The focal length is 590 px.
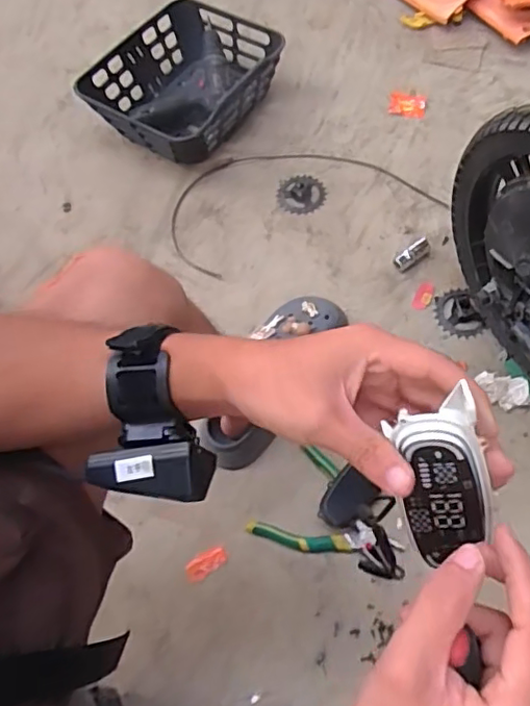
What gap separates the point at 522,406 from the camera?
2.668 ft

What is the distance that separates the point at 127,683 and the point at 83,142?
0.88 metres

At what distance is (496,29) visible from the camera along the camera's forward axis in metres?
1.11

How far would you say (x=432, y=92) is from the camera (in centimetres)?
109.0

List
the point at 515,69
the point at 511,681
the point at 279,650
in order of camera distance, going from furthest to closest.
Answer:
the point at 515,69, the point at 279,650, the point at 511,681

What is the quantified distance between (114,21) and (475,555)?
1.40 m

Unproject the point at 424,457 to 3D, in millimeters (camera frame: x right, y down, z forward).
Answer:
(86, 51, 305)

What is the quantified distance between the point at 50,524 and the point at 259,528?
1.286 feet

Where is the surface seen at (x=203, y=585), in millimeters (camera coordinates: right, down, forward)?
(-64, 281, 804)

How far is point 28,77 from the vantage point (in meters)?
1.26

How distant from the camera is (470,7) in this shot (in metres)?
1.13

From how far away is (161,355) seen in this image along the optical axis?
1.181ft

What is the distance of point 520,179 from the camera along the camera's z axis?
26.08 inches

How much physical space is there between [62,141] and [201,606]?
85.2 cm

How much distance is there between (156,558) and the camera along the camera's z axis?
820 mm

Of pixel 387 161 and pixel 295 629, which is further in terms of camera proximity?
pixel 387 161

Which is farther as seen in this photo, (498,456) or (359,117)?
(359,117)

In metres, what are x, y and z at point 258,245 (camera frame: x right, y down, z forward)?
(0.001, -0.194, 1.002)

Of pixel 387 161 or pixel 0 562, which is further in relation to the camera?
pixel 387 161

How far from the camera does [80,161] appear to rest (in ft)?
3.67

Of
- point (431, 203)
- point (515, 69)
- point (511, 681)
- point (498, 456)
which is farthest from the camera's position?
point (515, 69)

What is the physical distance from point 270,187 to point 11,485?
75.9 centimetres

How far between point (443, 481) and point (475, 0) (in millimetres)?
1218
